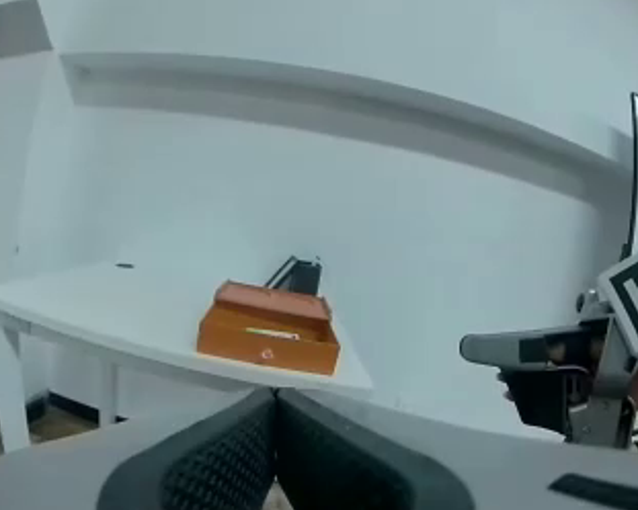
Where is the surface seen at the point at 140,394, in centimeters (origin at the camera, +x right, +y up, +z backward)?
(-77.2, -63.1, -117.1)

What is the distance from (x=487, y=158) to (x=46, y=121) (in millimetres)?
1841

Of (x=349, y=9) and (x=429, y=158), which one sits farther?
(x=429, y=158)

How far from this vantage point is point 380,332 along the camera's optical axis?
1258 millimetres

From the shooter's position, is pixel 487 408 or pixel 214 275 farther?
pixel 487 408

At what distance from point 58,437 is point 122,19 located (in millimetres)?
1835

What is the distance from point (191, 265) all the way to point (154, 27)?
95.6 cm

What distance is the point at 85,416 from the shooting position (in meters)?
1.160

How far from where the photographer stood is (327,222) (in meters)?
1.196

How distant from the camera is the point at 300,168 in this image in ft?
3.836

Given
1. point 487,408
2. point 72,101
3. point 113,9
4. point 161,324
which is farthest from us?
point 487,408

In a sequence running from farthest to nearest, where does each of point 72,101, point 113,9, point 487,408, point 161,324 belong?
point 487,408 > point 72,101 > point 113,9 > point 161,324

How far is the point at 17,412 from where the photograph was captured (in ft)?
1.850

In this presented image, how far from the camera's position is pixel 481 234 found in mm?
1257

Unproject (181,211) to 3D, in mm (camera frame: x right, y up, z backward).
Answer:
(-542, 171, -1141)

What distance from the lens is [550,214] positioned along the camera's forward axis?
1.281 m

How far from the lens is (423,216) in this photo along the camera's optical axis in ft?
4.029

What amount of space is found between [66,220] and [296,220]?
1.023 metres

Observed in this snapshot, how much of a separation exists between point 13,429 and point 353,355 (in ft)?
3.157

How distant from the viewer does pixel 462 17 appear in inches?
39.77

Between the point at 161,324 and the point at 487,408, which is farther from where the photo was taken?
the point at 487,408

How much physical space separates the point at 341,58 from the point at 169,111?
71.4cm

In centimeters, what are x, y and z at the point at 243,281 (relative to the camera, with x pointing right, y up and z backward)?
(-29.5, -10.6, -118.5)
